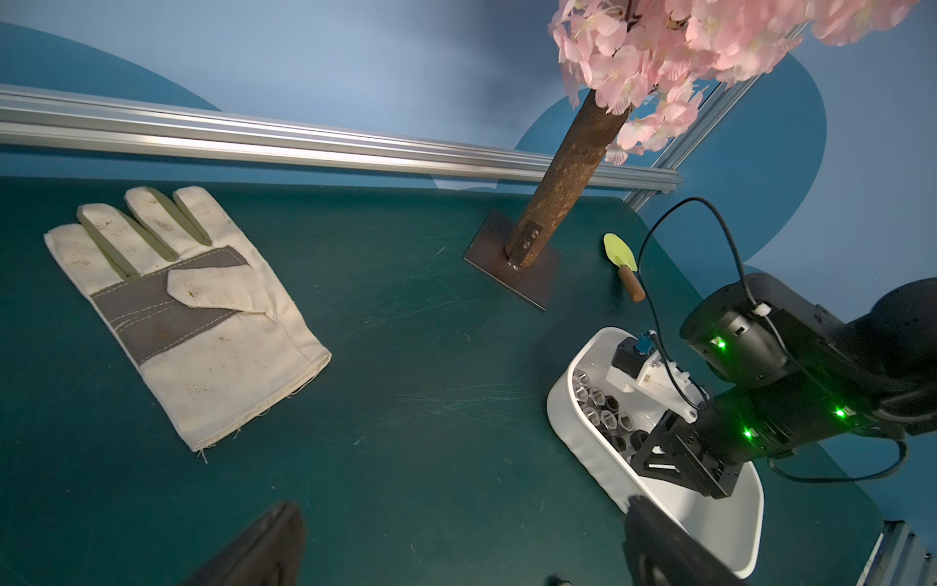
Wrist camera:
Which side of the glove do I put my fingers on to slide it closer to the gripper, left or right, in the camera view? left
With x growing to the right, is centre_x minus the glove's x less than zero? no
